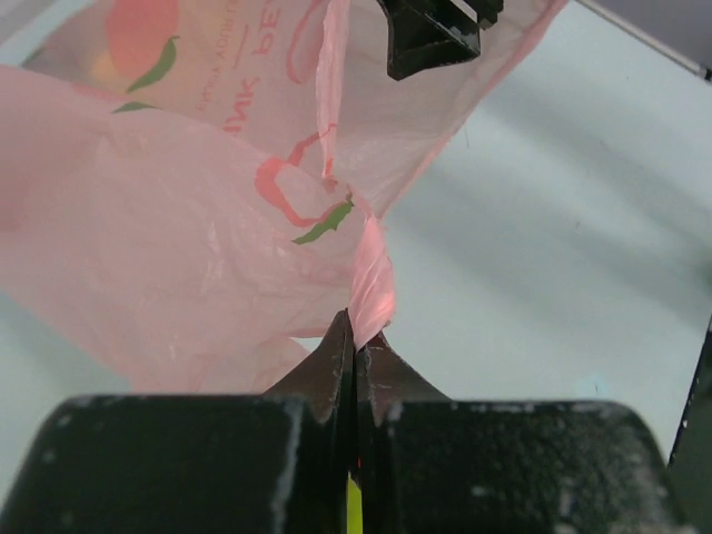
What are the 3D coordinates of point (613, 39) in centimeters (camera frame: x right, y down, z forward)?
(30.3, -26.3, 51.9)

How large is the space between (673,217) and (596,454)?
536mm

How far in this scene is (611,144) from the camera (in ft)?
1.557

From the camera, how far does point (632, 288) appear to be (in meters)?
0.430

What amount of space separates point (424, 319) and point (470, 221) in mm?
106

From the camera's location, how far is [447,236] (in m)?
0.411

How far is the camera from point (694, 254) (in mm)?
454

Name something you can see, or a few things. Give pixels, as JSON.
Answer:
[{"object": "plastic bag", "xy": [167, 234]}]

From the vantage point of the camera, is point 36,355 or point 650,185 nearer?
point 36,355

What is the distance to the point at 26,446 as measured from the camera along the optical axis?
311 millimetres

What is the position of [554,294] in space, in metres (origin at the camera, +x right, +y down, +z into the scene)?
(0.185, 0.029, 0.414)

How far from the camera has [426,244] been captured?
1.329 ft

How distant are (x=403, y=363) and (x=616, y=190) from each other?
0.453 meters

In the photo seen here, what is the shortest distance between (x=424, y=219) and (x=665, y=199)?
0.898 ft

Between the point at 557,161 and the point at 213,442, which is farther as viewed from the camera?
the point at 557,161

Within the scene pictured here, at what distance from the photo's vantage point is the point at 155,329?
0.309 metres

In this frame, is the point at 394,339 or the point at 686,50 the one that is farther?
the point at 686,50

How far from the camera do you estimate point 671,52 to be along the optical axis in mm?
541
